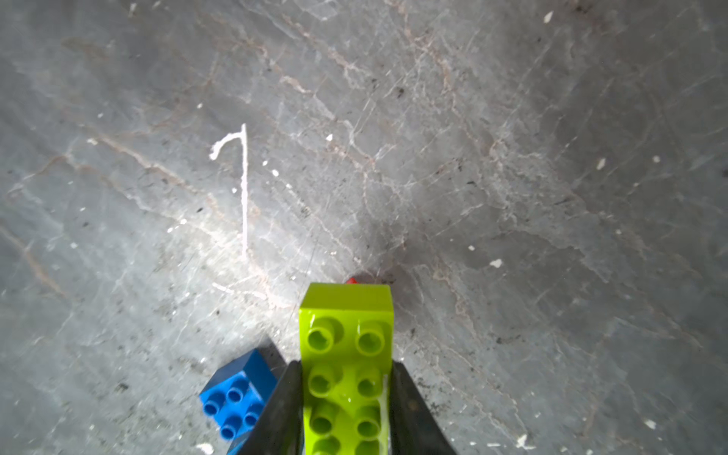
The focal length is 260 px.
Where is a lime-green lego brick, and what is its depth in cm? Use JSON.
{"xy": [345, 313], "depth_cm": 8.4}
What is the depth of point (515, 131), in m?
0.130
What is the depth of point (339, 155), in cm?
13.5
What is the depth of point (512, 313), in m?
0.146
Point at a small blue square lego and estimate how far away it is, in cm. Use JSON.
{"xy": [239, 389], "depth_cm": 13.9}
